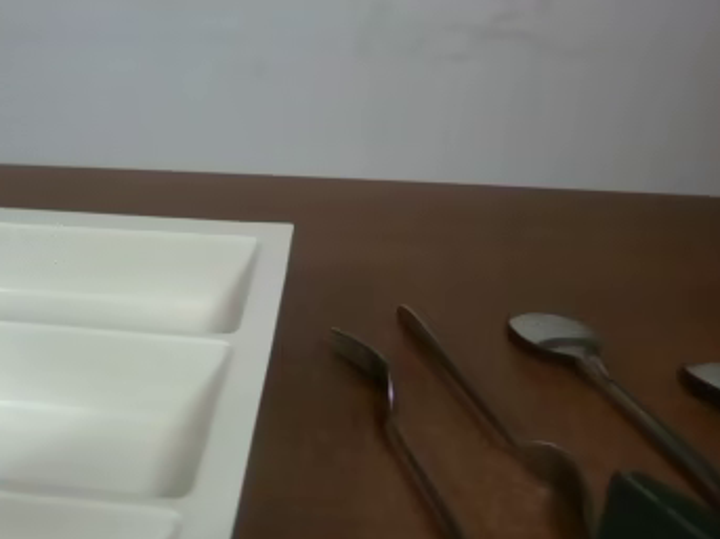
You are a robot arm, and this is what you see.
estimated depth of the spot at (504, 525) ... 12.1 inches
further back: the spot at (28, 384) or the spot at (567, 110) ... the spot at (567, 110)
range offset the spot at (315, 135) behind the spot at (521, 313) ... 5.5 inches
